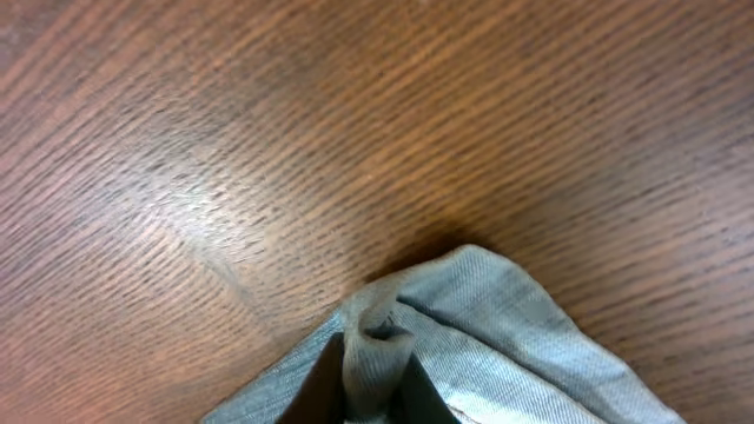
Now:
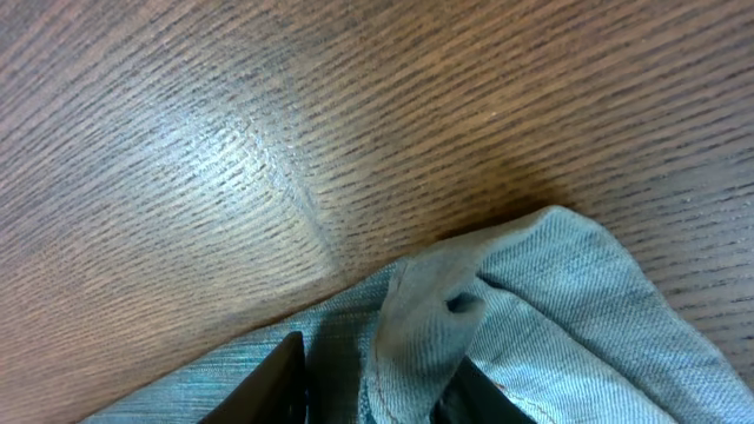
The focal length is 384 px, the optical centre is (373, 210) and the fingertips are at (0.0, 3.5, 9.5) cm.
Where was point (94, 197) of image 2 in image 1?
[25, 291]
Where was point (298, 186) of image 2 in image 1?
[216, 258]
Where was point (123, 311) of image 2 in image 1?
[67, 399]
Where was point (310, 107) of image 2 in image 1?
[214, 188]
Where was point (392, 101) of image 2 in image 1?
[283, 176]
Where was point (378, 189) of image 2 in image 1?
[287, 251]
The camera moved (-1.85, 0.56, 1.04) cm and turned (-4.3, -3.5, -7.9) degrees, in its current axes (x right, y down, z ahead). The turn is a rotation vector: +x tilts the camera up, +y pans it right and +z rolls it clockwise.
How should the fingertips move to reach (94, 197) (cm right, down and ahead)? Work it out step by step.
In image 1: (25, 291)
Lens distortion: small
Corrected for the turn = (25, 291) rotated by (4.3, 3.5, 7.9) degrees = (63, 214)
Parallax in x = 63 - 94 = -31 px
Pixels from centre = 63 - 373 = -310 px
Depth = (focal length · move right - pixels from centre · move ahead) / parallax = (384 · (-1.85) - (-310) · 1.04) / (-31) = (-710.4 - (-322.4)) / (-31) = -388 / (-31) = 12.5 cm
Right of the camera = (x - centre x) · depth / focal length = (94 - 373) · 12.5 / 384 = -9.1 cm
Down from the camera = (y - centre y) · depth / focal length = (197 - 210) · 12.5 / 384 = -0.4 cm
From the fingertips = (right, down, depth) - fingertips = (-9.1, -0.4, 12.5) - (0.0, 3.5, 9.5) = (-9.1, -3.9, 3.0) cm
Between the fingers? no
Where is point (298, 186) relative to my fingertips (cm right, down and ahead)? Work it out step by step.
In image 1: (216, 258)
Lens distortion: small
Corrected for the turn = (216, 258) rotated by (4.3, 3.5, 7.9) degrees = (240, 208)
Parallax in x = 240 - 298 = -58 px
Pixels from centre = 240 - 373 = -133 px
Depth = (focal length · move right - pixels from centre · move ahead) / parallax = (384 · (-1.85) - (-133) · 1.04) / (-58) = (-710.4 - (-138.32)) / (-58) = -572.08 / (-58) = 9.9 cm
Right of the camera = (x - centre x) · depth / focal length = (298 - 373) · 9.9 / 384 = -1.9 cm
Down from the camera = (y - centre y) · depth / focal length = (186 - 210) · 9.9 / 384 = -0.6 cm
From the fingertips = (right, down, depth) - fingertips = (-1.9, -0.6, 9.9) - (0.0, 3.5, 9.5) = (-1.9, -4.1, 0.4) cm
Between the fingers? no
